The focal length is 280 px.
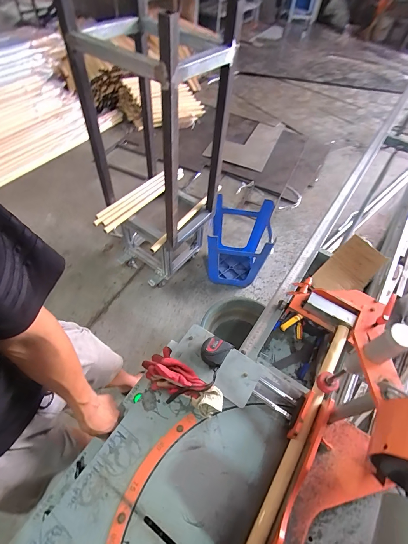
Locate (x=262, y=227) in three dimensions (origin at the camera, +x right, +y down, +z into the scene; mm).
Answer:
(338, -261, 1613)

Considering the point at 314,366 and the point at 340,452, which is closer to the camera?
the point at 340,452

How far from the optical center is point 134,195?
1459 mm

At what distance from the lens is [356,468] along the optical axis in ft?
1.860

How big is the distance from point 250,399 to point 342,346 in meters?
0.282

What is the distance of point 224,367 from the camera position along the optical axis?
0.642 m

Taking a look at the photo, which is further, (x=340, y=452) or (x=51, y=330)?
(x=340, y=452)

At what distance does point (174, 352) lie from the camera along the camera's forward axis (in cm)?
67.0

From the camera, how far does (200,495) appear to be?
534 mm

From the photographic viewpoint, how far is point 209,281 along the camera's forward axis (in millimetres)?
1689

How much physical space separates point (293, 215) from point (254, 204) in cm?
32.5

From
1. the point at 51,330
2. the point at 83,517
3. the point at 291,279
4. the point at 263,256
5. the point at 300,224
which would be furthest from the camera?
the point at 300,224

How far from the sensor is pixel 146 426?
0.597 meters

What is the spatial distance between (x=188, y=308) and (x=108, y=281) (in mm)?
532

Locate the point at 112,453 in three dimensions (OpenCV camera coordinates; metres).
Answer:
(-0.187, 0.370, 0.566)

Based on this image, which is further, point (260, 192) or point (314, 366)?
point (260, 192)

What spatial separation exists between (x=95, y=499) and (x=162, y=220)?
123.4 centimetres

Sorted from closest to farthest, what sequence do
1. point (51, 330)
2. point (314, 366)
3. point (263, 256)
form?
point (51, 330), point (314, 366), point (263, 256)

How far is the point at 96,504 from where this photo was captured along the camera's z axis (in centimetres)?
51.8

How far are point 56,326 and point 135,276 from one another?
1.297m

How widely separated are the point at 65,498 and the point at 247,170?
234.1 centimetres

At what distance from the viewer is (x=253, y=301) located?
1470 millimetres

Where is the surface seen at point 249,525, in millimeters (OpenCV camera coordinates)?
(83, 463, 507)
